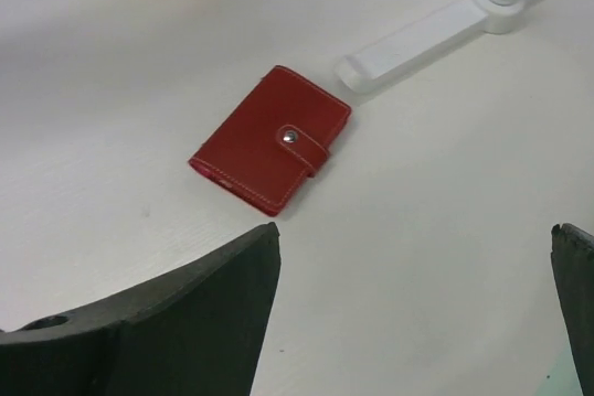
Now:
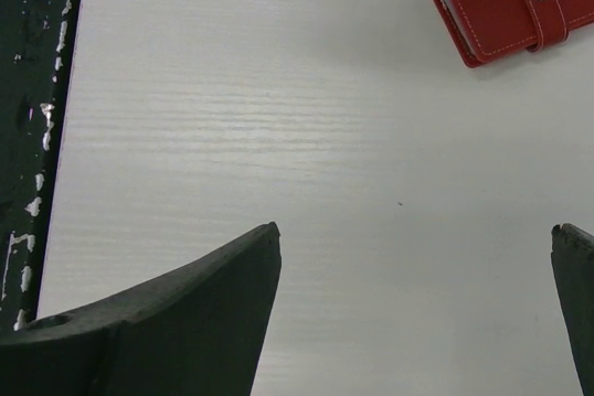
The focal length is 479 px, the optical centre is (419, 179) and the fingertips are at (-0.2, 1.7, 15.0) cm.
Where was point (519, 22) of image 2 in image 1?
[288, 166]
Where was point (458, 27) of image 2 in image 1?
[247, 196]
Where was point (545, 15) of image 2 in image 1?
[304, 150]
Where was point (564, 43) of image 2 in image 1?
[332, 156]
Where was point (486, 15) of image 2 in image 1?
[261, 177]
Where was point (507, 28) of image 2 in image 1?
[281, 175]
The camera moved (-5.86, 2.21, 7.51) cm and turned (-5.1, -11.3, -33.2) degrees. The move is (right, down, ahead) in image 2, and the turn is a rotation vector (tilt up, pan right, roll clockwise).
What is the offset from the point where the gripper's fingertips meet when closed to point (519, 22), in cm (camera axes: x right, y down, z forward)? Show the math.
In image 1: (288, 166)
Lens distortion: small
Without the rotation = (288, 166) rotated by (5.1, 11.3, 33.2) degrees = (419, 84)
Disparity in x = 419 − 519 = -100 px
Pixels from centre = 419 − 419 = 0 px
Depth = (focal length × move right − pixels from centre × move ahead) ÷ disparity = (479 × (-5.86) − 0 × 7.51) ÷ (-100) = (-2806.94 − 0) ÷ (-100) = -2806.94 ÷ (-100) = 28.1 cm
Right of the camera = (x − centre x) × depth ÷ focal length = (519 − 419) × 28.1 ÷ 479 = 5.9 cm
Down from the camera = (y − centre y) × depth ÷ focal length = (22 − 179) × 28.1 ÷ 479 = -9.2 cm
From the fingertips = (right, down, depth) − fingertips = (5.9, -9.2, 28.1) − (-0.2, 1.7, 15.0) = (6.1, -10.9, 13.1) cm
Between the fingers? no
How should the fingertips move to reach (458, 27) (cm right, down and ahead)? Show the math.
In image 1: (247, 196)
Lens distortion: small
Without the rotation = (247, 196) rotated by (5.1, 11.3, 33.2) degrees = (372, 88)
Disparity in x = 372 − 458 = -86 px
Pixels from centre = 372 − 419 = -47 px
Depth = (focal length × move right − pixels from centre × move ahead) ÷ disparity = (479 × (-5.86) − (-47) × 7.51) ÷ (-86) = (-2806.94 − (-352.97)) ÷ (-86) = -2453.97 ÷ (-86) = 28.5 cm
Right of the camera = (x − centre x) × depth ÷ focal length = (458 − 419) × 28.5 ÷ 479 = 2.3 cm
Down from the camera = (y − centre y) × depth ÷ focal length = (27 − 179) × 28.5 ÷ 479 = -9.0 cm
From the fingertips = (right, down, depth) − fingertips = (2.3, -9.0, 28.5) − (-0.2, 1.7, 15.0) = (2.5, -10.7, 13.5) cm
Between the fingers? no
